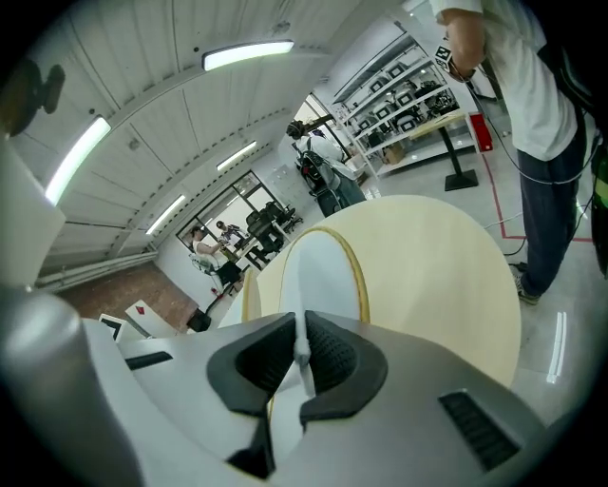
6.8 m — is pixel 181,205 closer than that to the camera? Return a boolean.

true

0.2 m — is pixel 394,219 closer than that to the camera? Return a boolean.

false

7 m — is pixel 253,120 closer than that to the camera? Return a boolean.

true

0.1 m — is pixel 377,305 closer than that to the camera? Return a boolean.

false

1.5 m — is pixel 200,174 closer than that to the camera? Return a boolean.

false

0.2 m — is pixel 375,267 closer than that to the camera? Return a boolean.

false

